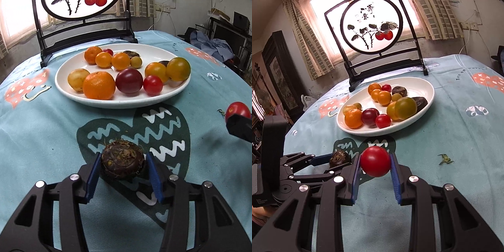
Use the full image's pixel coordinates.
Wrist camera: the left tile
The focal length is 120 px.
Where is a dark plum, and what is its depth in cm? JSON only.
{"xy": [129, 80], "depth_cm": 15.4}
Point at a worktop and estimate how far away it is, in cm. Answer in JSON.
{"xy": [35, 125], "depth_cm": 15.3}
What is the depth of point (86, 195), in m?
0.064
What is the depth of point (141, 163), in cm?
10.7
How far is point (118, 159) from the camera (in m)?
0.106
